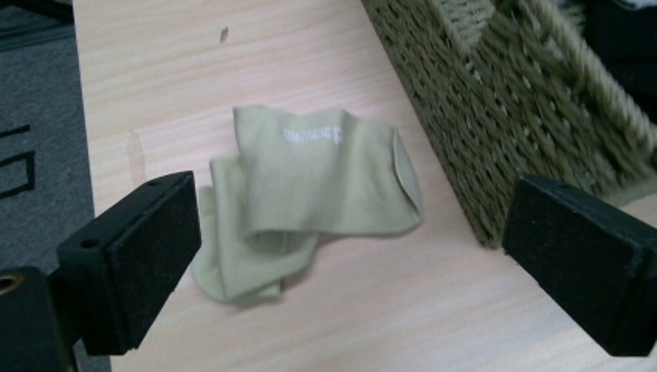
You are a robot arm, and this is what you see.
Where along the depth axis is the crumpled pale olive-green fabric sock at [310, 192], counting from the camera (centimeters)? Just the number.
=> 22.0
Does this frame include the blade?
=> no
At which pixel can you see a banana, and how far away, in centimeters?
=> banana not found
